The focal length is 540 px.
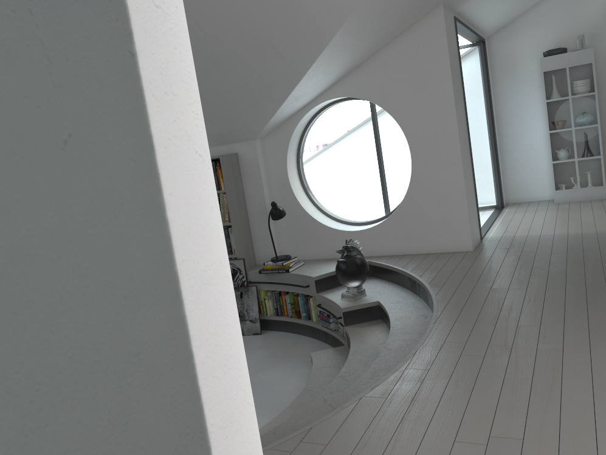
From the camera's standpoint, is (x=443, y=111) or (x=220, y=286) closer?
(x=220, y=286)

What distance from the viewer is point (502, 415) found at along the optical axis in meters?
2.38

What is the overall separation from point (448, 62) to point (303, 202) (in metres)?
2.23

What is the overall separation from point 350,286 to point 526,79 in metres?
4.64

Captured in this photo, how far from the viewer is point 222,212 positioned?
6.18m

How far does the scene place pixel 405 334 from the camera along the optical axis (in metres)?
3.99

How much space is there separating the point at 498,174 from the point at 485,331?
4.92 m

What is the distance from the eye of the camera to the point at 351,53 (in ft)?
16.7

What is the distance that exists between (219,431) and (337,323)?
13.9 feet

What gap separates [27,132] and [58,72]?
0.37ft

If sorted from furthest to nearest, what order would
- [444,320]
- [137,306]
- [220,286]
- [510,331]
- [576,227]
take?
[576,227] > [444,320] > [510,331] > [220,286] > [137,306]

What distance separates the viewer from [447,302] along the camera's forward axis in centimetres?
401

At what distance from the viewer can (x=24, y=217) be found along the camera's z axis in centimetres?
72

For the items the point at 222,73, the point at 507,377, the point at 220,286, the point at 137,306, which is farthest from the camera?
the point at 222,73

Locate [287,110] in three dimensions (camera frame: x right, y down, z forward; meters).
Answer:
(-0.17, -1.25, 5.75)

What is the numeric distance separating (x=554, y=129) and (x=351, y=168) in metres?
10.7

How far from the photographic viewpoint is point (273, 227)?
640cm

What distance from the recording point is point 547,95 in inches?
1066

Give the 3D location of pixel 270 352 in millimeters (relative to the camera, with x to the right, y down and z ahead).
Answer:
(-327, 1268, 5515)

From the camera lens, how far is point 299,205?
6.25 metres

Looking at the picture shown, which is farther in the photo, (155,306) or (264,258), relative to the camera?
(264,258)

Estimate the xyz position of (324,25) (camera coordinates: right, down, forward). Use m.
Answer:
(0.17, -1.64, 4.32)

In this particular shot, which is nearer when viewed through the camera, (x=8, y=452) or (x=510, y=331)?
(x=8, y=452)
